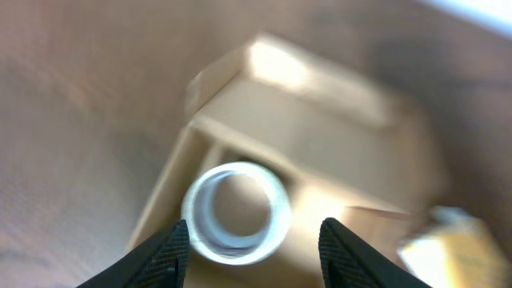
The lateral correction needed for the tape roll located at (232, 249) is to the left.
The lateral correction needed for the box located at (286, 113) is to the right.
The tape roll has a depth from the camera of 26 centimeters.
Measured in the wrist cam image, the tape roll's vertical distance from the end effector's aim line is 13 centimeters down.
